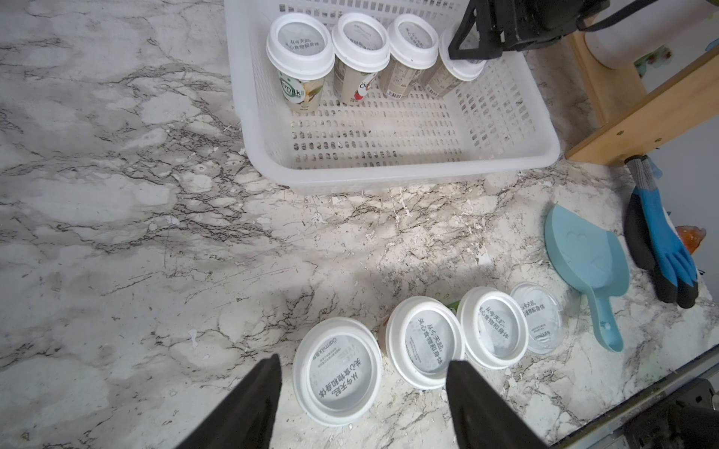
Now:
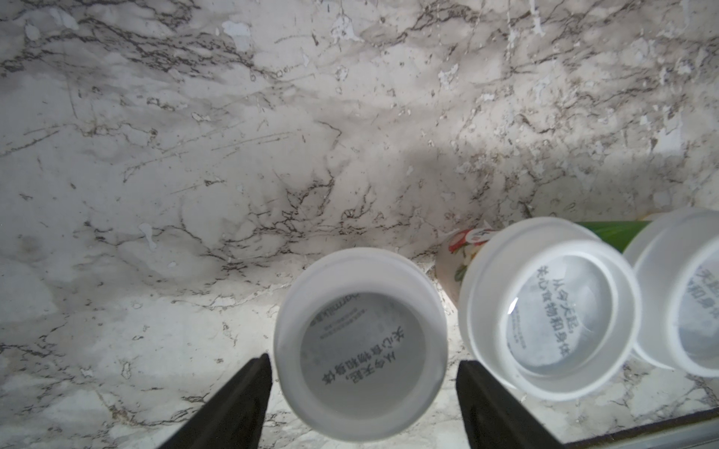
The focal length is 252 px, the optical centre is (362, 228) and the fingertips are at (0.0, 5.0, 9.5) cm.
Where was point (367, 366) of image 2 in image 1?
[343, 383]
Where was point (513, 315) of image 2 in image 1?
[411, 344]
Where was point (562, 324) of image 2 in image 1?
[435, 347]
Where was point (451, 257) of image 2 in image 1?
[384, 329]
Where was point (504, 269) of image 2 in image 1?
[398, 320]
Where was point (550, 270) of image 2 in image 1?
[424, 320]
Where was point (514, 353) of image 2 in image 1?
[416, 364]
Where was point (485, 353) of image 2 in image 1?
[401, 366]
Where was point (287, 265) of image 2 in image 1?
[284, 349]
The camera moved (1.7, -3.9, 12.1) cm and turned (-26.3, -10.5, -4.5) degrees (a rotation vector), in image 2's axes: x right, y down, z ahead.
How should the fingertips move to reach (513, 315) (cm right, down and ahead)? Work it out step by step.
Match in image 1: (411, 344)
Lens distortion: small, but non-square pixels can throw off triangulation
Estimated depth ≈ 10.3 cm
Right of the camera ≈ 6.2 cm
Down from the camera ≈ 3.3 cm
From the fingertips = (right, down, depth) - fingertips = (6.2, 3.3, 10.3) - (0.0, 5.0, 9.5) = (6.2, -1.7, 0.8) cm
Between the fingers? no
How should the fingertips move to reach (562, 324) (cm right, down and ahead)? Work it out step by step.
Match in image 1: (435, 347)
Lens distortion: small, but non-square pixels can throw off triangulation
Estimated depth ≈ 10.0 cm
Right of the camera ≈ 7.9 cm
Down from the camera ≈ 3.6 cm
From the fingertips = (right, down, depth) - fingertips = (7.9, 3.6, 10.0) - (0.0, 5.0, 9.5) = (7.9, -1.4, 0.5) cm
Between the fingers? no
